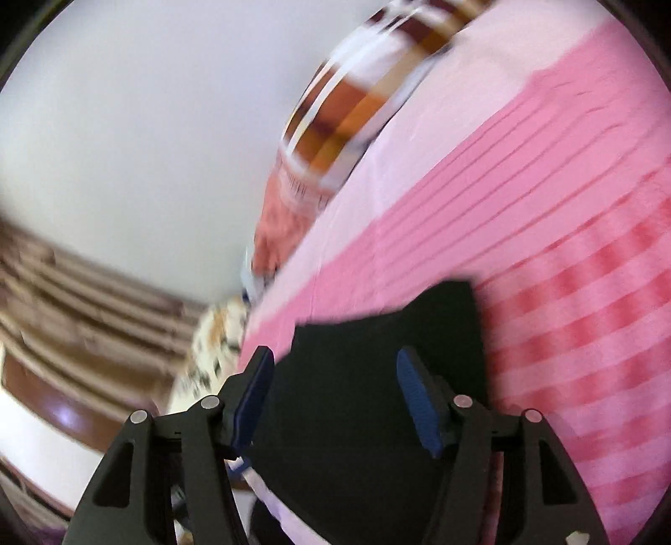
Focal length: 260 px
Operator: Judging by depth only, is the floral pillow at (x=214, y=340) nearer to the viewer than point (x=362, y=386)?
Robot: no
